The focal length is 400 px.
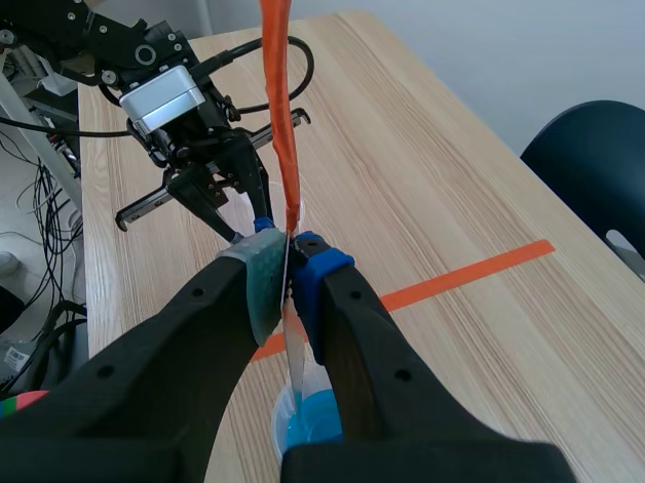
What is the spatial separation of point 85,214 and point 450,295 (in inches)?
18.67

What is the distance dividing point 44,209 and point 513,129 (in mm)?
1473

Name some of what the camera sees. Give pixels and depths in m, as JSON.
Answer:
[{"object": "plate", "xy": [315, 417], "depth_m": 0.343}]

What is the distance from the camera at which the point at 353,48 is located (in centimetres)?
76.4

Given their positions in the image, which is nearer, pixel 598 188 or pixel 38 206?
pixel 598 188

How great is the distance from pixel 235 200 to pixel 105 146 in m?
0.24

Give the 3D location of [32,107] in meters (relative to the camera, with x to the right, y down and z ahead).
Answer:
(-0.829, -0.385, 1.139)

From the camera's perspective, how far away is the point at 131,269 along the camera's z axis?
47.9cm

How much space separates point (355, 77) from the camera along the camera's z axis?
0.71 meters

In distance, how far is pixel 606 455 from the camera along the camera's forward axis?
0.35m

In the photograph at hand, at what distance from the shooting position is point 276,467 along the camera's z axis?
1.161 ft

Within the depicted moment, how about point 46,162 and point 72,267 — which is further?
point 72,267

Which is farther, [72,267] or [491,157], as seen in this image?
[72,267]

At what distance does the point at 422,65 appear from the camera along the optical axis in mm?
728

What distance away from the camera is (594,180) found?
548mm

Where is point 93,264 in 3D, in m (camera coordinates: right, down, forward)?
(-0.276, 0.027, 0.485)

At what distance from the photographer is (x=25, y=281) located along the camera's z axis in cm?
128.8

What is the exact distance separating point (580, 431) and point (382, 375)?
40.6cm
